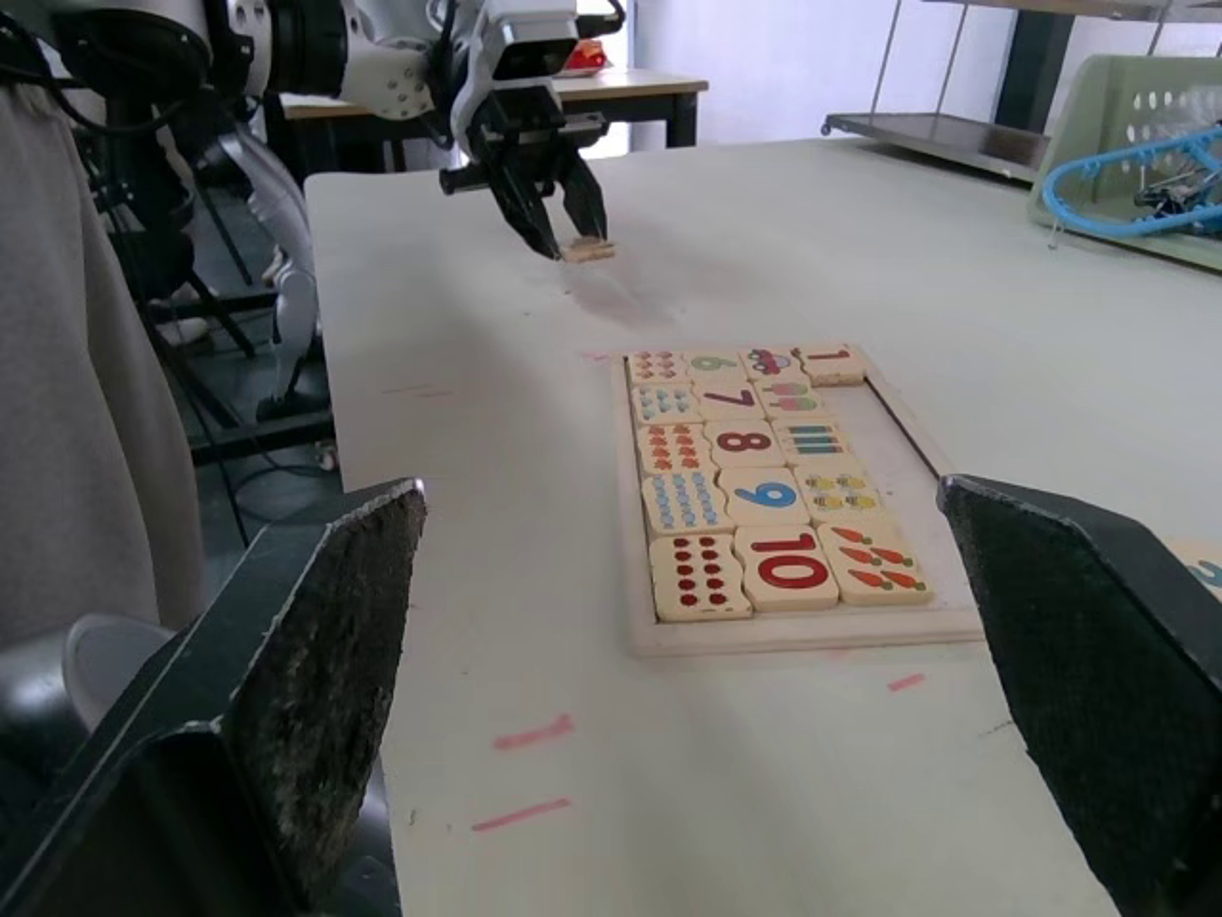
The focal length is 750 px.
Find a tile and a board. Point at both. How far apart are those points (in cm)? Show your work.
Tile: pixel (787, 574), depth ≈ 23.4 cm
Board: pixel (846, 447), depth ≈ 29.5 cm
Difference across the image ≈ 5.5 cm
Depth difference = 29.5 - 23.4 = 6.1 cm
Distance = sqrt(difference across the image^2 + depth difference^2) = sqrt(5.5^2 + 6.1^2) = 8.2 cm
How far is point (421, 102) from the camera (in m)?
0.477
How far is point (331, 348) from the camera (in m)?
0.406
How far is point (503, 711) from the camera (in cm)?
19.8
